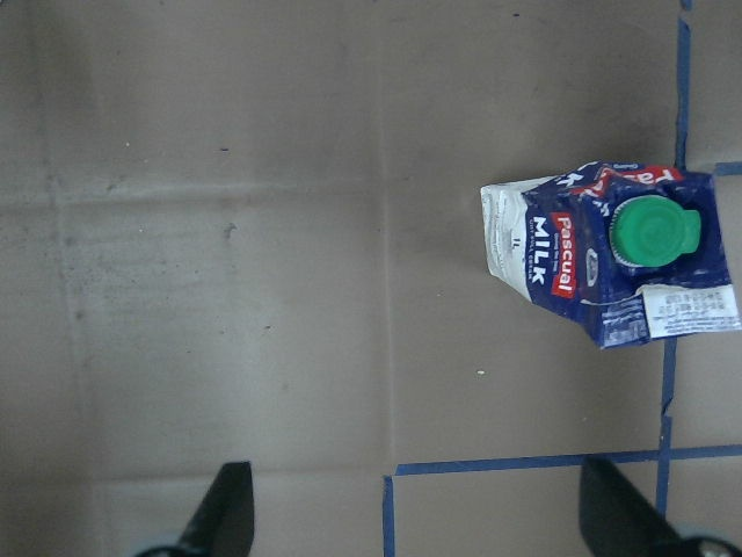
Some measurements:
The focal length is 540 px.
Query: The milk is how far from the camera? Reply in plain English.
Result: From the look of it, the milk is 24.5 cm from the camera.
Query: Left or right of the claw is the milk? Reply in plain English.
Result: Relative to the gripper, the milk is on the right.
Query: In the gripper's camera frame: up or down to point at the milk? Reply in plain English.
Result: In my own camera frame, to point at the milk I have to go up.
